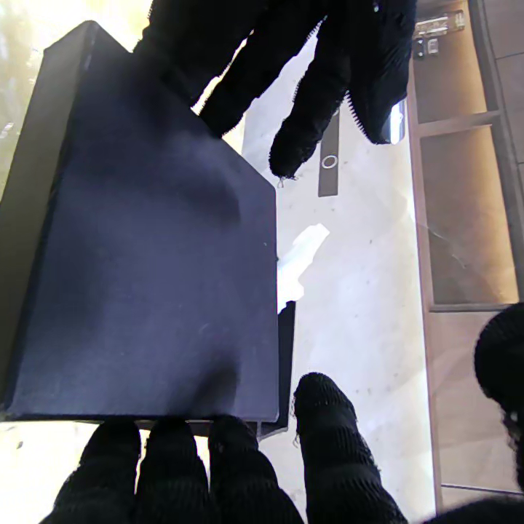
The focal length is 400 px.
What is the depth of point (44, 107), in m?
0.125
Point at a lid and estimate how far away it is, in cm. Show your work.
Location: (157, 276)
Edge pixels: (116, 416), (120, 44)
Size in the image = √((120 - 116)² + (416 - 44)²) = 372 px
Real size ≈ 12.2 cm
Depth = focal length · real size / size in the image = 400 · 12.2 / 372 = 13.1 cm
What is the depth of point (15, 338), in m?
0.092
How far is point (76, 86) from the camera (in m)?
0.120
